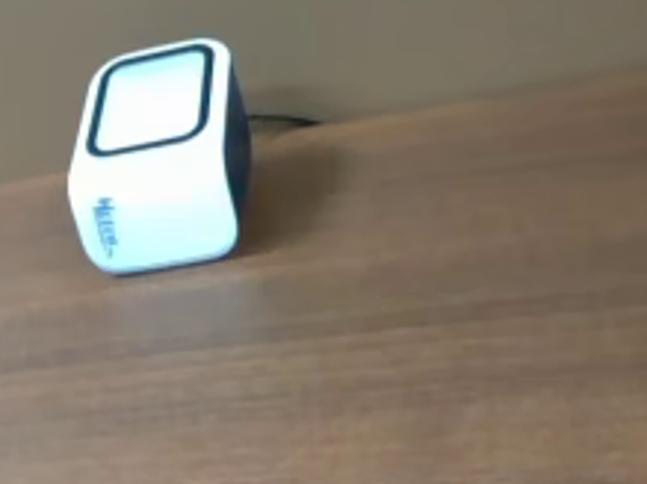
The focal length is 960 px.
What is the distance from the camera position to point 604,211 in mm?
470

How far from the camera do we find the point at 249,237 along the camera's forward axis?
53.5 centimetres

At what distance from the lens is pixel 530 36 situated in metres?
0.59

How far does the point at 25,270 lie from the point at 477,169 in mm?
270

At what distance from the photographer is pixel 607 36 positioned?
58.9 cm

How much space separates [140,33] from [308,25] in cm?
11.2

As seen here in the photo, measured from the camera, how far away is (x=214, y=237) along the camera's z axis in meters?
0.51

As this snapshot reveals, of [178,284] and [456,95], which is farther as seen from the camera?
[456,95]

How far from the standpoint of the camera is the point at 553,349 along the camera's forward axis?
395mm

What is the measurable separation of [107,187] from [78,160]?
0.03 metres

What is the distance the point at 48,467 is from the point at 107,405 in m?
0.04

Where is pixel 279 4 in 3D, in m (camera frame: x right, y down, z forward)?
(-0.028, -0.151, 0.596)

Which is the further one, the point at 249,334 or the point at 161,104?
the point at 161,104

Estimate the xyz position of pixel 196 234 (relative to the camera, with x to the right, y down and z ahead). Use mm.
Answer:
(-68, -5, 509)

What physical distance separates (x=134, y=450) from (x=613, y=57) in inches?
14.93

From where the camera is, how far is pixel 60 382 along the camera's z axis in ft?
1.50

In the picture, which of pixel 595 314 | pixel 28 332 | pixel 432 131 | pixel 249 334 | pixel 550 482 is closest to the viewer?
pixel 550 482

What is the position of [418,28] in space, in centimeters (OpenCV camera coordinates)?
(5.9, -13.5, 59.6)

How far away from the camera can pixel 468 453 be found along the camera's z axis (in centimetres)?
35.9

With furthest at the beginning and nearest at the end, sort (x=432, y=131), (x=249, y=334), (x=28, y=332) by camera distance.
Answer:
(x=432, y=131) → (x=28, y=332) → (x=249, y=334)

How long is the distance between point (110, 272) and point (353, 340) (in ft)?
0.56

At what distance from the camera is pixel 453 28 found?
594mm
